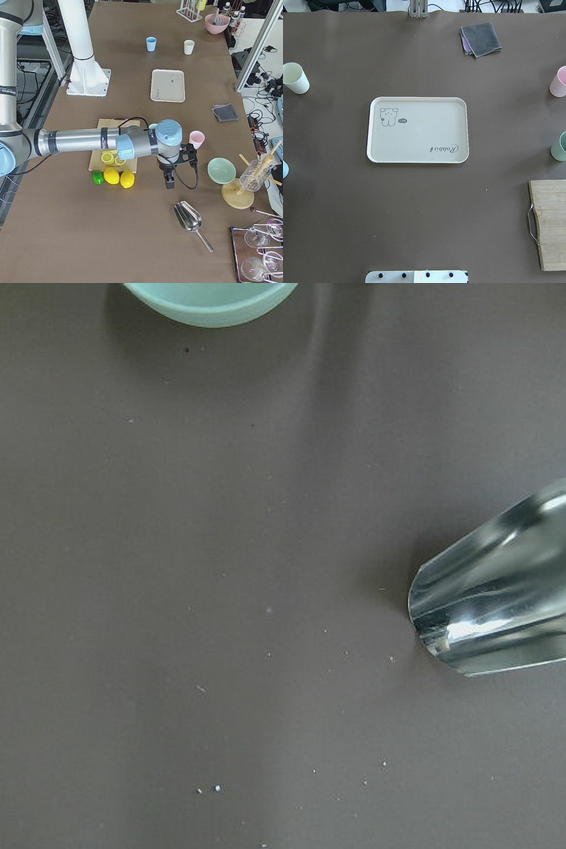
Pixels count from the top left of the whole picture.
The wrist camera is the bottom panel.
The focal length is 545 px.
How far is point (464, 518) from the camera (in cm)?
34.1
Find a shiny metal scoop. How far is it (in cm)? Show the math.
Location: (539, 576)
Opposite edges: (527, 497), (557, 660)
Size in the image = √((557 - 527)² + (660 - 497)²) = 166 px
Physical size ≈ 9.5 cm
Depth = focal length · physical size / size in the image = 545 · 9.5 / 166 = 31.2 cm
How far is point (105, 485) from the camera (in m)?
0.347
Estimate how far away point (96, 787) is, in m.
0.335
